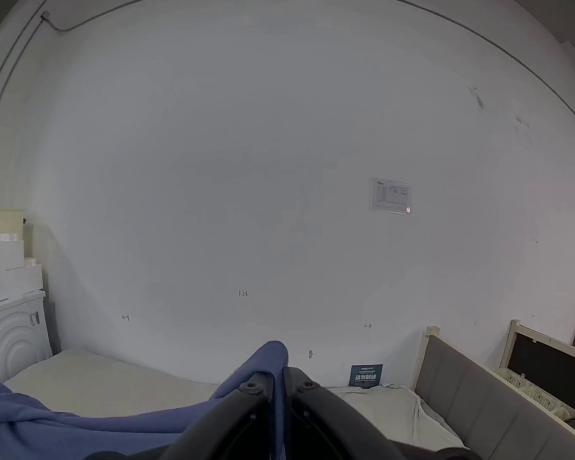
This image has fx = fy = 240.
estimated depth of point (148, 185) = 108.7 centimeters
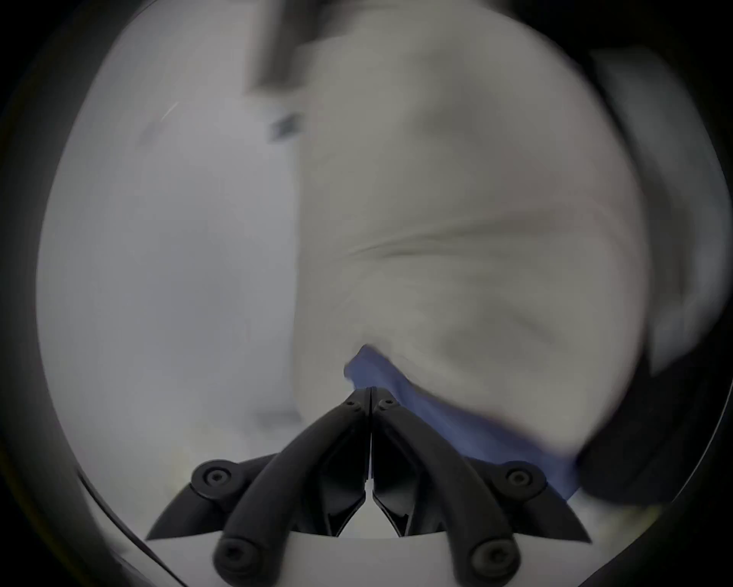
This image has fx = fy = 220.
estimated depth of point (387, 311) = 38.7 centimeters
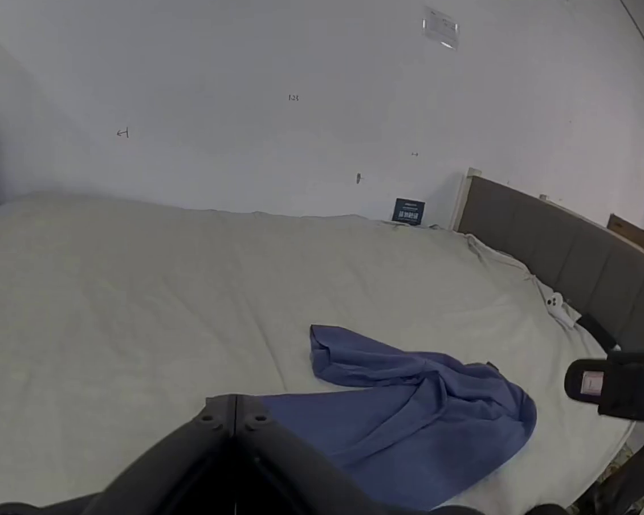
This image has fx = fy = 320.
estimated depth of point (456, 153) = 154.0 centimeters
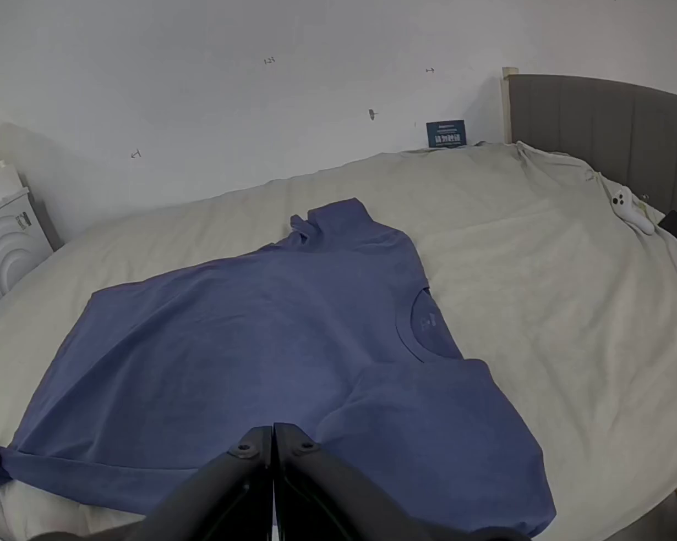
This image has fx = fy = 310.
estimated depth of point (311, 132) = 115.9 centimeters
